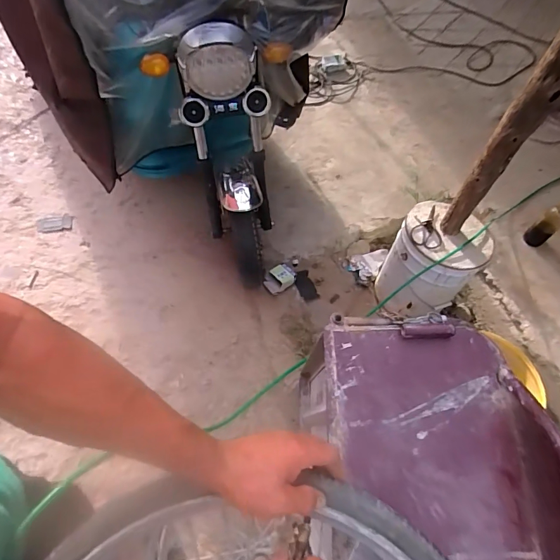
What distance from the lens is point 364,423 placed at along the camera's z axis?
53.2cm

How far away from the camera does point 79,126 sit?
3.940 feet

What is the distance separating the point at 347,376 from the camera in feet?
1.812

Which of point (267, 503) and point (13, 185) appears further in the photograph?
point (13, 185)

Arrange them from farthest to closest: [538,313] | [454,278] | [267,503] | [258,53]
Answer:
[538,313] > [454,278] > [258,53] > [267,503]

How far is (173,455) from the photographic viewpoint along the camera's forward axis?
1.214 ft

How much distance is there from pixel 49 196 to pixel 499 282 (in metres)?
1.906

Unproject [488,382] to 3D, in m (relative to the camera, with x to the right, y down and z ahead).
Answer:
(0.283, 0.140, 0.547)

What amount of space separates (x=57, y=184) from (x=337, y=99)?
142.8cm

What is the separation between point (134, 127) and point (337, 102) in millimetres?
1236

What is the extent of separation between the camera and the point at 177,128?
1354 mm

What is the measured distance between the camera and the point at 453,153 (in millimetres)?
1758

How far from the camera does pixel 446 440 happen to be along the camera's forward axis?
524 mm

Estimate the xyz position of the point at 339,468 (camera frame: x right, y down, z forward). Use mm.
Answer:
(67, 213, 454)

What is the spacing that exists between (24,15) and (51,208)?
900 mm

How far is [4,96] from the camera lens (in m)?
2.104

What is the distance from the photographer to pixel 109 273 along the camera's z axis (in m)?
1.623

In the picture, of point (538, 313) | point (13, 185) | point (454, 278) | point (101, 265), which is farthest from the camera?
point (13, 185)

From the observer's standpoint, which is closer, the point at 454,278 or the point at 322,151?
the point at 454,278

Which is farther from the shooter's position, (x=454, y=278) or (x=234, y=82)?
(x=454, y=278)

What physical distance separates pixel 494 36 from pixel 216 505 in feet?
8.884

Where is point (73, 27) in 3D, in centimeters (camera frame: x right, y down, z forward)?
(-43.0, -52.5, 83.5)

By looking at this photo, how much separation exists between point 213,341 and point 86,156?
773mm
